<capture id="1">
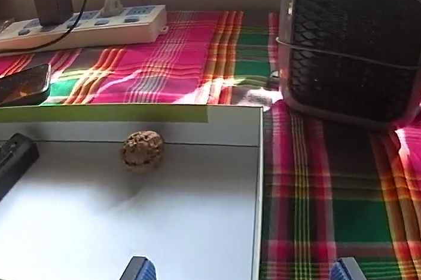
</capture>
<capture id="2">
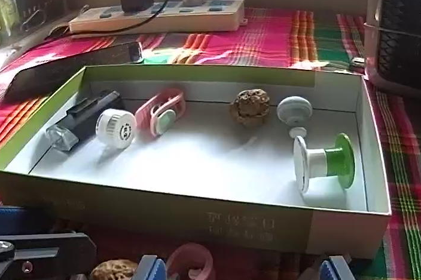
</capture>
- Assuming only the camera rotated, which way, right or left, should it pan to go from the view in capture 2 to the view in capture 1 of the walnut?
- Right.
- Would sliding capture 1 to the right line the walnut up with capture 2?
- Yes.
